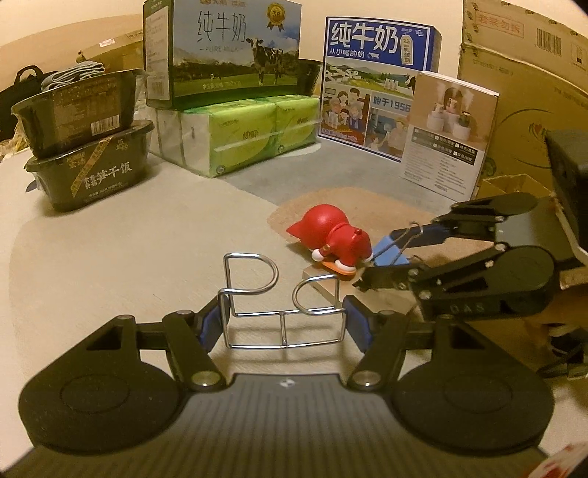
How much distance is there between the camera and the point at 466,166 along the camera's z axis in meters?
0.34

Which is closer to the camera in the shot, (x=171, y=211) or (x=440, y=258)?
(x=440, y=258)

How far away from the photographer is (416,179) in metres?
0.40

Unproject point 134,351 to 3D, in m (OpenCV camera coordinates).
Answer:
(-0.045, 0.036, 0.067)

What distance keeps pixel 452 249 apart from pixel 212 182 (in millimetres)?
315

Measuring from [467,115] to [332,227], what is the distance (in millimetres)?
286

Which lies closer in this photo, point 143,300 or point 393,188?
point 143,300

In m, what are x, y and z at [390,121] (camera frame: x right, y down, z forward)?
(0.197, -0.209, 0.462)

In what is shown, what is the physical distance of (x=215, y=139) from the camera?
342 mm

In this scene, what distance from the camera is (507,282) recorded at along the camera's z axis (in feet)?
0.36

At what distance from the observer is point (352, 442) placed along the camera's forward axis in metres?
0.04

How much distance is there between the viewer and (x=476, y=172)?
32.6 centimetres

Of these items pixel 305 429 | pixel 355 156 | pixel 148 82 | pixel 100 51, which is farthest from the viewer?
pixel 100 51

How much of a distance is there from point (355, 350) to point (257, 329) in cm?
6.9

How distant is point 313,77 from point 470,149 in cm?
36.6

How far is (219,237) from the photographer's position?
0.868ft

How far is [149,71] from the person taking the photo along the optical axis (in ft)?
1.15

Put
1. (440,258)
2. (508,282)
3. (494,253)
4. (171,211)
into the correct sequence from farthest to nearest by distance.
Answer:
(171,211) > (440,258) > (494,253) > (508,282)

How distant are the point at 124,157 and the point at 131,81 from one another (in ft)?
0.36

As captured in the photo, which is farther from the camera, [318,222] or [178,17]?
[178,17]

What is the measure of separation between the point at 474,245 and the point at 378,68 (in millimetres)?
359

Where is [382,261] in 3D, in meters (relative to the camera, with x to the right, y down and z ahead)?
(0.081, 0.025, 0.220)

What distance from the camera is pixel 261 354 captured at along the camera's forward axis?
0.541 ft
